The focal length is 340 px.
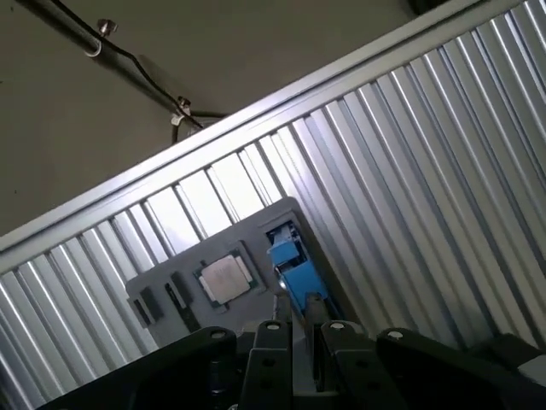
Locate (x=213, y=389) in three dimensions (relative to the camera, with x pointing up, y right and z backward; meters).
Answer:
(-0.057, -0.019, -0.106)

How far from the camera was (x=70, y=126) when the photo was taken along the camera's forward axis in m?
1.154

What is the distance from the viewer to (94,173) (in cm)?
116.4

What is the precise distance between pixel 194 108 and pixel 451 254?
3.221 ft

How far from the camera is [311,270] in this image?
8.28 inches

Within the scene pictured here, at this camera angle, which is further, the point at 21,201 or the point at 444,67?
the point at 21,201

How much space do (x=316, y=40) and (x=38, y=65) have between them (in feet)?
3.124

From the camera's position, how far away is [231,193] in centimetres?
36.2

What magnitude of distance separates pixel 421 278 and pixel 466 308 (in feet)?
0.201

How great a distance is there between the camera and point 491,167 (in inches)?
14.30

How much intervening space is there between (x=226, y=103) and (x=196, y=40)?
0.767 feet

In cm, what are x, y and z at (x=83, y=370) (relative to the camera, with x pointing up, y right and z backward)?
(-18.0, -21.3, -37.2)

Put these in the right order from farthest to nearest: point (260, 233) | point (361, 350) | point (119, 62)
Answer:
point (119, 62) → point (260, 233) → point (361, 350)

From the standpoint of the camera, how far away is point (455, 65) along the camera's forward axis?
1.173ft

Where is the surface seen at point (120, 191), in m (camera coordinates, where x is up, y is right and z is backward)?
(0.019, -0.165, -0.362)

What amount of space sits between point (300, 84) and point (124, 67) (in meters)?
0.985

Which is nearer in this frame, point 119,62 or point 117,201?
point 117,201

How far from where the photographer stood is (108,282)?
1.202 ft

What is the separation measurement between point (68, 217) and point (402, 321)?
0.383 meters

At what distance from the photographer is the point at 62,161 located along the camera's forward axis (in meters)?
1.162

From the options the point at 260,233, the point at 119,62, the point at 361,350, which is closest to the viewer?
the point at 361,350

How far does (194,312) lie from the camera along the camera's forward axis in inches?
14.22

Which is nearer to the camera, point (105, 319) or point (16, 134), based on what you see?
point (105, 319)
